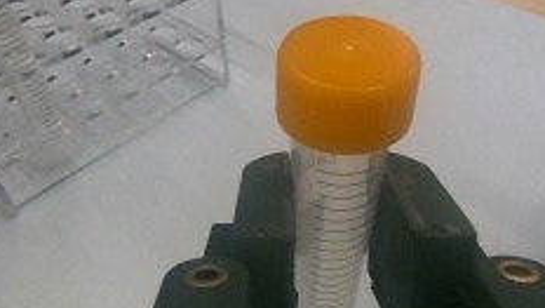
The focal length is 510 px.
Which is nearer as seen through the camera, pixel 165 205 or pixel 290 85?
pixel 290 85

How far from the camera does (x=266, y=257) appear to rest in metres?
0.074

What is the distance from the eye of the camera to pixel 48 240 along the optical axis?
0.252 meters

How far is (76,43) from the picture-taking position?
25.7 centimetres

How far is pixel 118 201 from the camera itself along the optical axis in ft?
0.883

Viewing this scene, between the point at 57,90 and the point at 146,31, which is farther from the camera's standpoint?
the point at 146,31

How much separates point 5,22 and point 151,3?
0.078 m

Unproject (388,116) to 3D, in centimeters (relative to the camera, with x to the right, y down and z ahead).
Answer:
(1.6, -0.5, 7.1)

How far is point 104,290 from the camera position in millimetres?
229

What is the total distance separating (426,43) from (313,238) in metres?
0.310

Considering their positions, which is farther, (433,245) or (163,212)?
(163,212)

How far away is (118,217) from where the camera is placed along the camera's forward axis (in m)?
0.261

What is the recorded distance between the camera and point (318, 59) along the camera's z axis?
70mm

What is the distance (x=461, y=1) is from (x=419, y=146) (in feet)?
0.597

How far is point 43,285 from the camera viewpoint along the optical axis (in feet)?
0.765

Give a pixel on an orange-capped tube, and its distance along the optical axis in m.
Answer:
(339, 172), 0.078 m

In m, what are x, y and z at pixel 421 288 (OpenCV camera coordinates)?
(0.022, 0.020, 0.074)

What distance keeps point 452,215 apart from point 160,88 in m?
0.278
